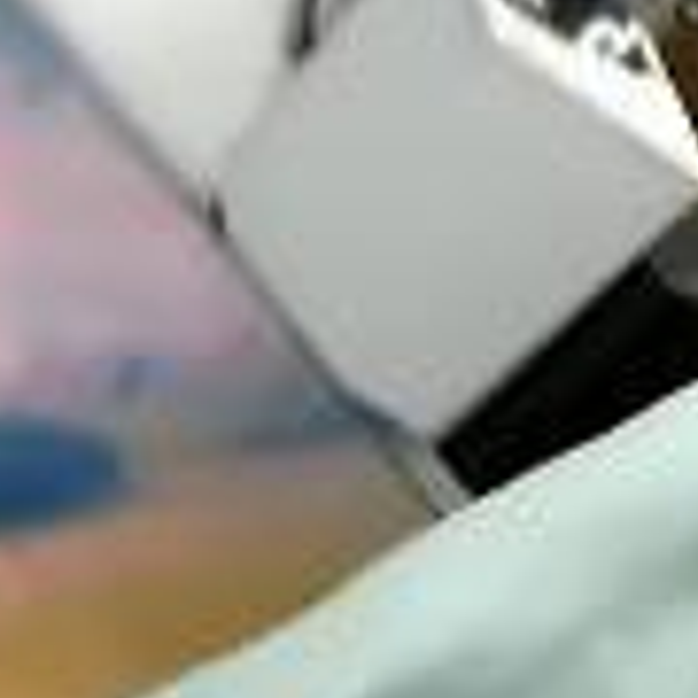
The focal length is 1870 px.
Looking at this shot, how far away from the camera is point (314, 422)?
1.307 meters

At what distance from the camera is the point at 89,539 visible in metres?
1.046

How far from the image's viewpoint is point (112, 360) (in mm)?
1193

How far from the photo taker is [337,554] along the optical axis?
1206mm

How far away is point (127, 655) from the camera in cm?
99.6

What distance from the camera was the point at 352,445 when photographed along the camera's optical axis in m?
1.321

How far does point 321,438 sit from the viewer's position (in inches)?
51.18

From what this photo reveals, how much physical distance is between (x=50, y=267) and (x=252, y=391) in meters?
0.165

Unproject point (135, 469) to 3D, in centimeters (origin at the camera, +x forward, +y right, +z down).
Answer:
(112.4, -12.9, 7.3)

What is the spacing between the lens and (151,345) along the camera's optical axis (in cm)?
123.9

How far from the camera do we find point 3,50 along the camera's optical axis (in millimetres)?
1390

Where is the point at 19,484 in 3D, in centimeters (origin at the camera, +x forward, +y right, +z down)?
(103.8, -18.5, 7.6)

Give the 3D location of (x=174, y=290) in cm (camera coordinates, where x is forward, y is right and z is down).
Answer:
(130.9, -12.2, -4.1)
